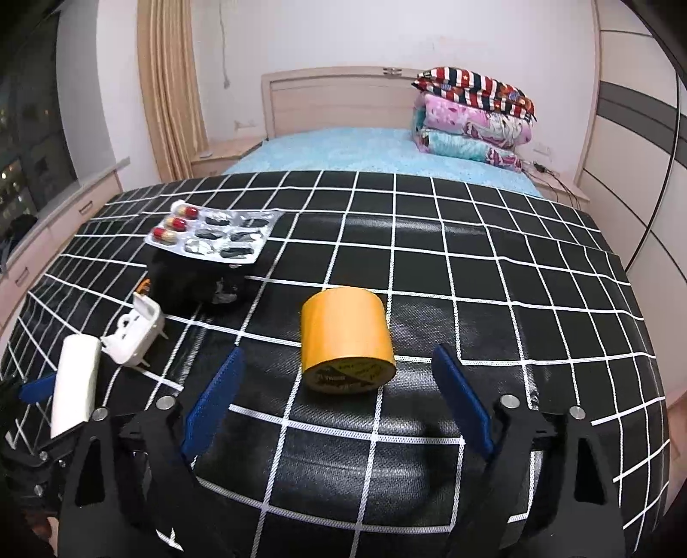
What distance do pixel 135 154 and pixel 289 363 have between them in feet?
6.017

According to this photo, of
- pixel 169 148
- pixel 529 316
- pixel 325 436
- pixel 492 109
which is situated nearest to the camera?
pixel 325 436

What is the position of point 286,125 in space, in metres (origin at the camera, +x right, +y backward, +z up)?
(-0.417, -1.663, 1.139)

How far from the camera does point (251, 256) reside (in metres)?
0.153

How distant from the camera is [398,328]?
6.65 inches

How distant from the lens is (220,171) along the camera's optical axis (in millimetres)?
1574

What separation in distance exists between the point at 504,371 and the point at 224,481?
0.587 ft

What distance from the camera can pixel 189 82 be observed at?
4.084 ft

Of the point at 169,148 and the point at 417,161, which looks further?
the point at 169,148

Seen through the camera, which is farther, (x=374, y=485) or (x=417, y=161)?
(x=417, y=161)

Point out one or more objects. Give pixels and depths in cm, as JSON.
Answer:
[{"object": "yellow tape roll", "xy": [345, 338], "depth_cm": 11.3}]

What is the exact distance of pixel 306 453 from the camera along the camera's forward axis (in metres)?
0.116

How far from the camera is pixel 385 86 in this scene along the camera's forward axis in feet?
4.470

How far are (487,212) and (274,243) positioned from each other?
0.770ft

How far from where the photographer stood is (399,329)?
16.8cm

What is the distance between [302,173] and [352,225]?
14.6 cm

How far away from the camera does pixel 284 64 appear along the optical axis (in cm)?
134.1

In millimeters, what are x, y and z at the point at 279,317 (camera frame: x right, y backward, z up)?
(-44, -178, -26)
